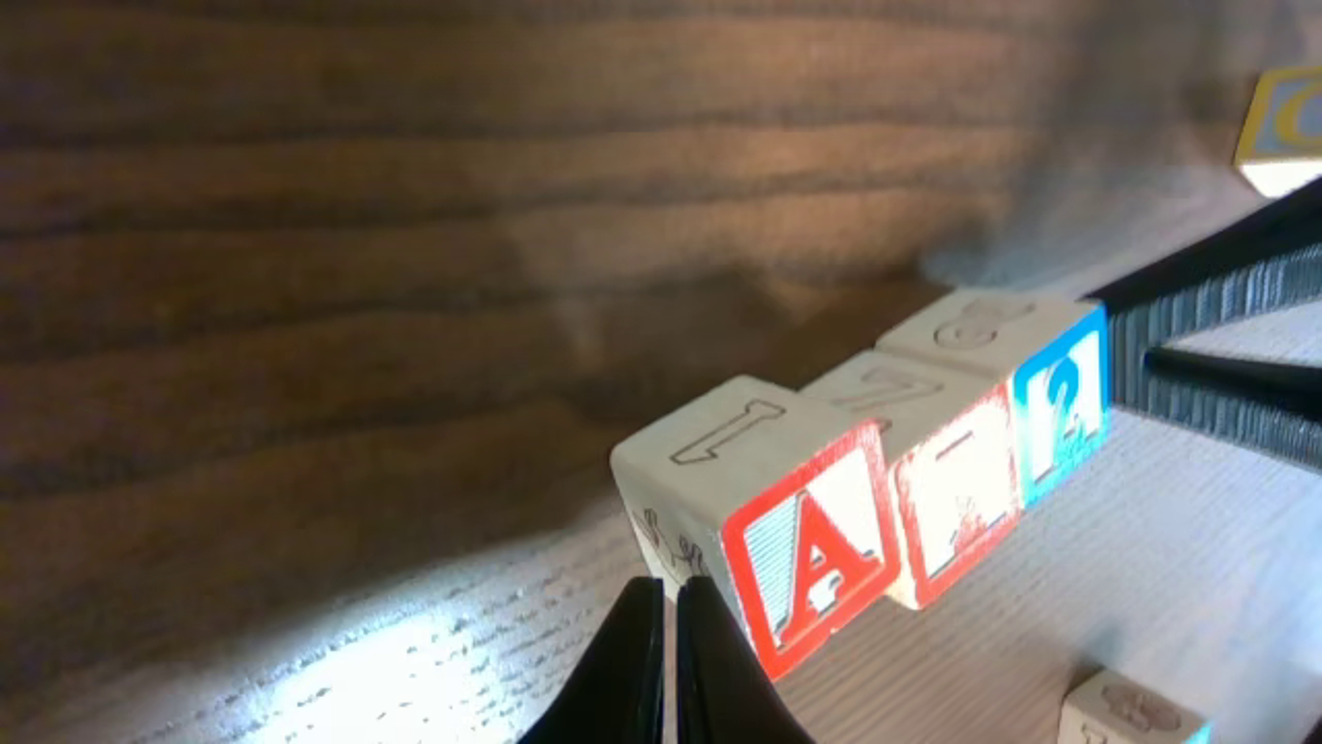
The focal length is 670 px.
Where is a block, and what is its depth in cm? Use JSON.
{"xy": [750, 476], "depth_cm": 9.0}
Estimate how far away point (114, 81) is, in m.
0.068
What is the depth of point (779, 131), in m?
0.114
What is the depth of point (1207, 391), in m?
0.124
